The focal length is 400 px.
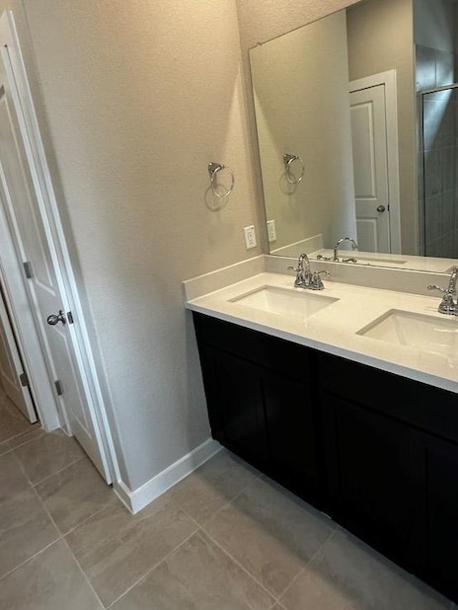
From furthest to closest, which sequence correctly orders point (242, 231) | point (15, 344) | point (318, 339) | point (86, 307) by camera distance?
point (15, 344), point (242, 231), point (86, 307), point (318, 339)

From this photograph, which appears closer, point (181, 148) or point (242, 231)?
point (181, 148)

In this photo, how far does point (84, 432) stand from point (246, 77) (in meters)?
2.02

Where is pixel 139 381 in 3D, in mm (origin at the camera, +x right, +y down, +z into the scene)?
(-392, 327, 1798)

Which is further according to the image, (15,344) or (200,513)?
(15,344)

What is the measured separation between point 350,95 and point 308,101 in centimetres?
23

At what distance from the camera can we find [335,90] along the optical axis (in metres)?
1.62

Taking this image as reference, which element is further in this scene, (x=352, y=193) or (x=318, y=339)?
(x=352, y=193)

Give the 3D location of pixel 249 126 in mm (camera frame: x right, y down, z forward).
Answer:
(104, -915, 1932)

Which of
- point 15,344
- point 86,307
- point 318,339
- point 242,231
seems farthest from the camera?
point 15,344

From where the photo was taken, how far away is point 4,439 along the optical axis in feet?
8.31

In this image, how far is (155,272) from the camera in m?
1.73

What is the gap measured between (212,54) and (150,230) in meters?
0.88

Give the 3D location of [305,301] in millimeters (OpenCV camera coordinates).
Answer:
(359, -24, 1850)

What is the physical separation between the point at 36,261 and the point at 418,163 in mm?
1809

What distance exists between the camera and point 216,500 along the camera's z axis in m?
1.91

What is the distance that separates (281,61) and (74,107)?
967mm

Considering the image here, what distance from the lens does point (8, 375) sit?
2793 millimetres

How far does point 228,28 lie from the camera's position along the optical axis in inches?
69.2

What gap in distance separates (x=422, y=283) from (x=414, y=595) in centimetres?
108

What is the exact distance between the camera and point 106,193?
1514 millimetres

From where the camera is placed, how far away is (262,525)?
1.77 m

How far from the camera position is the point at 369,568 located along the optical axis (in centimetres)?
154
